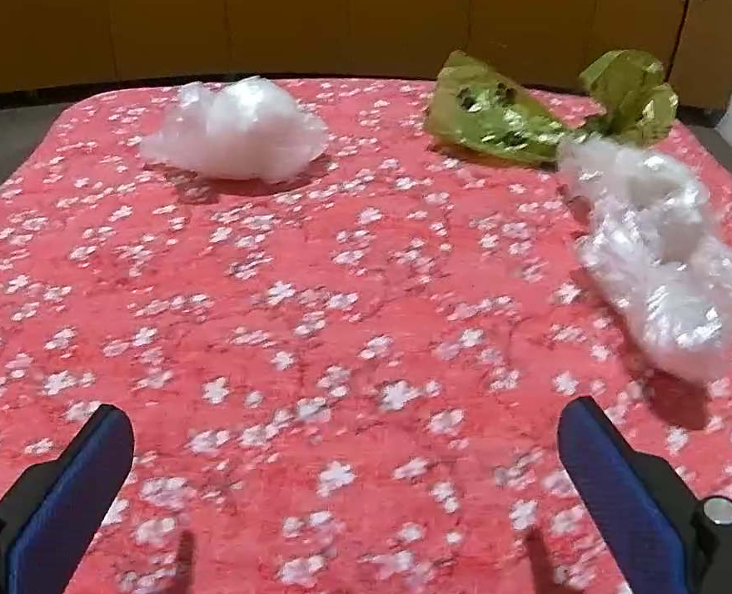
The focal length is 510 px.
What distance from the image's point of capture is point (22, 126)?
1.352 m

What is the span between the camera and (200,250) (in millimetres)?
245

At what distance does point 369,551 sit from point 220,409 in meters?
0.075

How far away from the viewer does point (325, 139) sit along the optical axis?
28.4 centimetres

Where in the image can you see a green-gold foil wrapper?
(550, 110)

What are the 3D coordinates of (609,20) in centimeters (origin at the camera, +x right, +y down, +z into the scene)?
(81.1, -88.9, 137.1)

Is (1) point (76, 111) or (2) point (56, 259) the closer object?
(2) point (56, 259)

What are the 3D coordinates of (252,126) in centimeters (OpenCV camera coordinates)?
(-5.8, -8.7, 24.8)

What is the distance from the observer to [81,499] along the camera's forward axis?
0.270ft

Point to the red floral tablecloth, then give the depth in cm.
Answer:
[266, 351], 20.4 cm

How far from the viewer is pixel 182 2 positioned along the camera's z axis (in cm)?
128.2

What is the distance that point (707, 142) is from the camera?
156.6 centimetres

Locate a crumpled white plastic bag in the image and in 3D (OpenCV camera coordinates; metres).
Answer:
(237, 128), at (-0.065, -0.086, 0.247)

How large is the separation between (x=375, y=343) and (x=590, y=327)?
102mm

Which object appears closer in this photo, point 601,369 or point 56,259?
point 601,369

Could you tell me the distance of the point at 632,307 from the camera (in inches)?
7.67

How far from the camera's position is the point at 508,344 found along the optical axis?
215 millimetres

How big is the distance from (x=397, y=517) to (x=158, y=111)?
337mm

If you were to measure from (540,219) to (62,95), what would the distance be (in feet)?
5.901

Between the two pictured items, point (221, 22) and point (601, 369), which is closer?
point (601, 369)
